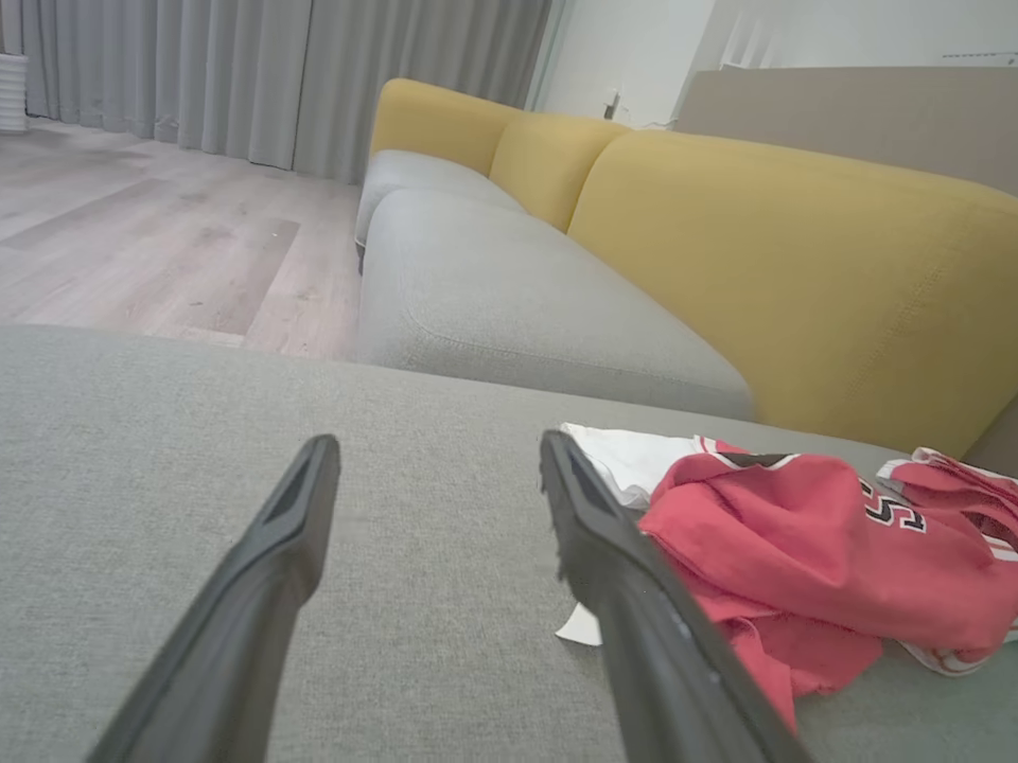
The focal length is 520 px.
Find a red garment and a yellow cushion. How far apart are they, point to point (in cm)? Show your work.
Red garment: at (824, 570), depth ≈ 23.2 cm
Yellow cushion: at (876, 282), depth ≈ 66.4 cm
Difference in the image plane ≈ 47.0 cm
Depth difference = 66.4 - 23.2 = 43.2 cm
Total distance = √(difference in the image plane² + depth difference²) = √(47.0² + 43.2²) = 63.8 cm
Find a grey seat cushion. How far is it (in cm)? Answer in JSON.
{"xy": [494, 305], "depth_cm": 71.7}
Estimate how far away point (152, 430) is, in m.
0.298
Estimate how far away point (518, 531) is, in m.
0.288
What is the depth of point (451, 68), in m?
3.266
